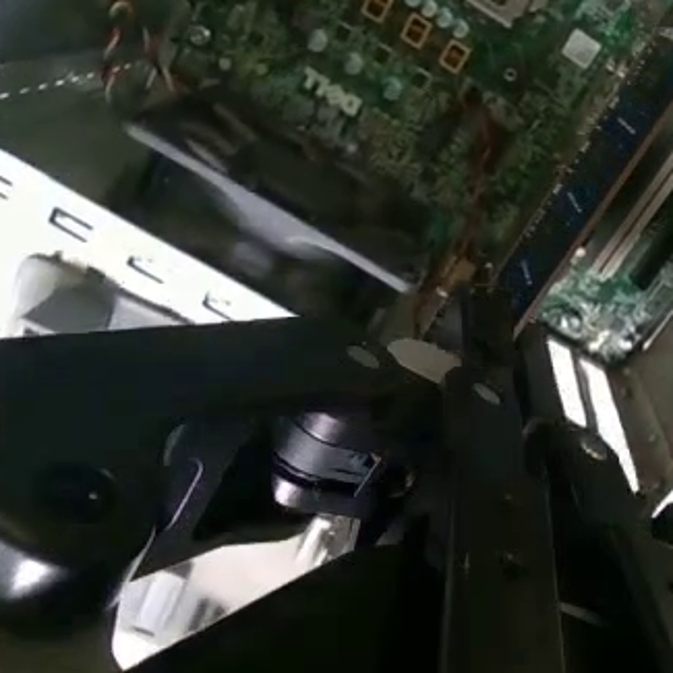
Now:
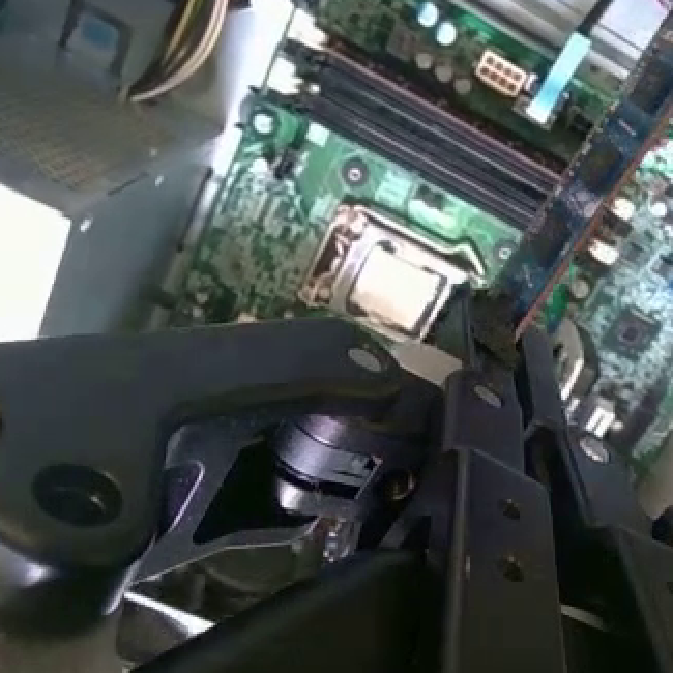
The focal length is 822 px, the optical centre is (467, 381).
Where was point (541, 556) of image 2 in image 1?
on the gripper
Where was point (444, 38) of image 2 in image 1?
out of view
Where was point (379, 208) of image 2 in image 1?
out of view
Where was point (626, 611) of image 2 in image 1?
on the gripper
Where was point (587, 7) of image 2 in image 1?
out of view
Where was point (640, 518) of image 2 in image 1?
on the gripper
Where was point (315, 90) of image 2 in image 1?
out of view
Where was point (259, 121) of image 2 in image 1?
out of view
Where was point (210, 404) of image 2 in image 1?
on the gripper
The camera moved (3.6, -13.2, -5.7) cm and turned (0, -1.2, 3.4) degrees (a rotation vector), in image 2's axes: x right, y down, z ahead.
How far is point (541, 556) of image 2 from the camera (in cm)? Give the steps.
Same point in image 1: it moves with the camera, so can't triangulate
Depth by eye ~ 8.8 cm
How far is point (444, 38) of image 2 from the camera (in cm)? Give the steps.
Same point in image 1: out of view, so can't triangulate
Depth by eye ~ 32.5 cm
